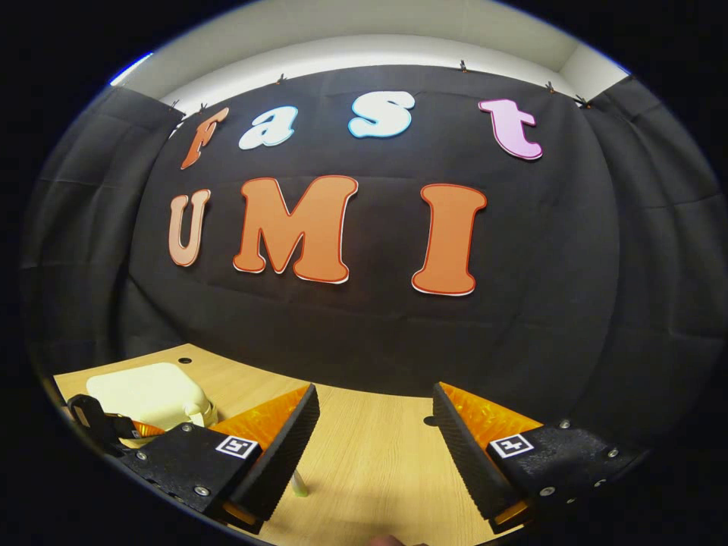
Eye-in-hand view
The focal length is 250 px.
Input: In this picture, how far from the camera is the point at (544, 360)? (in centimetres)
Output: 50.4cm, roughly.
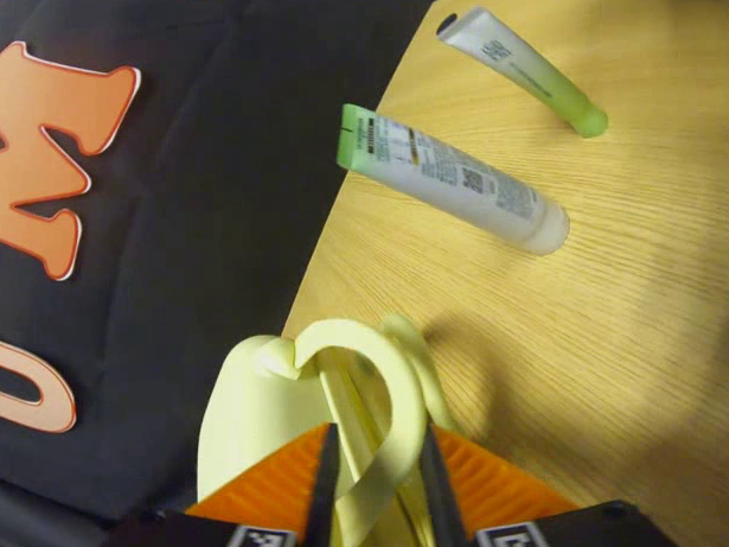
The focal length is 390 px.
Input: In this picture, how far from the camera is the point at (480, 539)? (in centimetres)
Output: 6.2cm, roughly.
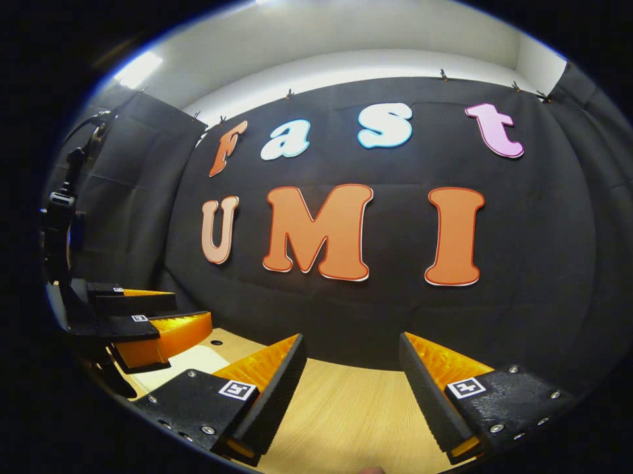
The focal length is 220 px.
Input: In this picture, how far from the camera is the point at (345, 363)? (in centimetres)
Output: 57.1cm, roughly.
